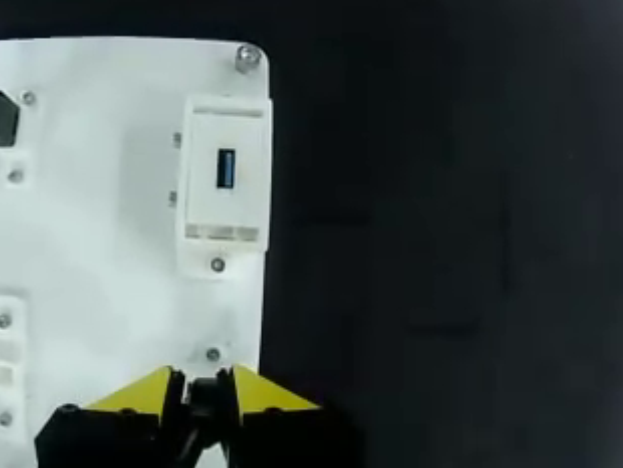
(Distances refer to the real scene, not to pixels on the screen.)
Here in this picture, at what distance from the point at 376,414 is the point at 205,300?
8.6cm

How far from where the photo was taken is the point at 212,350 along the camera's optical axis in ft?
0.465

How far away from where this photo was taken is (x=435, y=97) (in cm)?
18.5

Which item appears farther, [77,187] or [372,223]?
[372,223]

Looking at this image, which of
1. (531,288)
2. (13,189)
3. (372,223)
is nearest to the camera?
(13,189)

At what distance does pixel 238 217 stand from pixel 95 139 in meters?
0.063

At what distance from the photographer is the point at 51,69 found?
5.31 inches

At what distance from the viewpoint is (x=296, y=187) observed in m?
0.163

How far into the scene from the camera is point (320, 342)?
0.160 m

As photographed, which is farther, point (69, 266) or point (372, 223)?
point (372, 223)

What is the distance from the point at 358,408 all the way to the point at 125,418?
0.111m

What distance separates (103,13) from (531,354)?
0.255 m

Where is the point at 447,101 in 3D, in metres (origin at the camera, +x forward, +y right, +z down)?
(0.186, 0.066, -0.060)

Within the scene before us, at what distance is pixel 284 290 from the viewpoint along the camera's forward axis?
15.8 cm

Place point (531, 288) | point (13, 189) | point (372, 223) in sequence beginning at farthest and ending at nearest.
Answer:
point (531, 288) > point (372, 223) > point (13, 189)

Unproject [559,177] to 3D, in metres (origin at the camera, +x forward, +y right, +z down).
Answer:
(0.203, 0.138, -0.028)

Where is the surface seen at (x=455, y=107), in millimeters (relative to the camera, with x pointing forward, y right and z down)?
(187, 70, -58)

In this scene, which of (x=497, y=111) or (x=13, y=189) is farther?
(x=497, y=111)

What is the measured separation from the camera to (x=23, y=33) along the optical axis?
0.451 feet

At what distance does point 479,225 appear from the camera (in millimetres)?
184

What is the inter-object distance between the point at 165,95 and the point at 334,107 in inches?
2.69

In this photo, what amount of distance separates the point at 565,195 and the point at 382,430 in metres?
0.153

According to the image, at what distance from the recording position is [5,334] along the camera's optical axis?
12.2 cm
